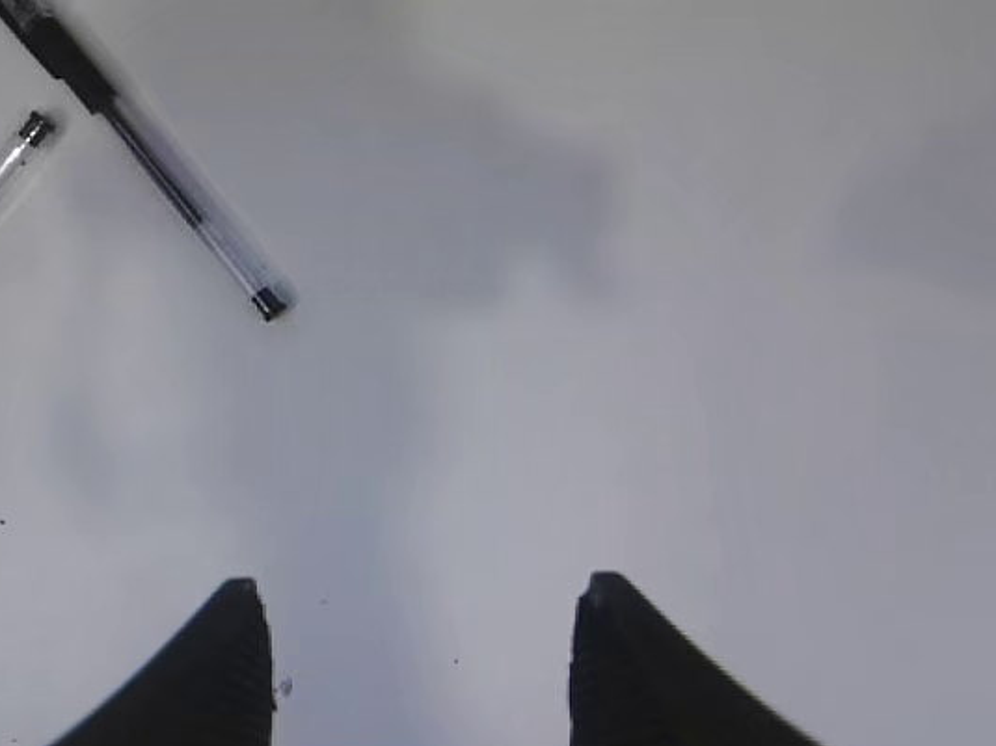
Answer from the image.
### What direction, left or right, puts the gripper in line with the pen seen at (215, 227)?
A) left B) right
A

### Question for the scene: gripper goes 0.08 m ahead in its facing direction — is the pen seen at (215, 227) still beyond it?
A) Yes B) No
A

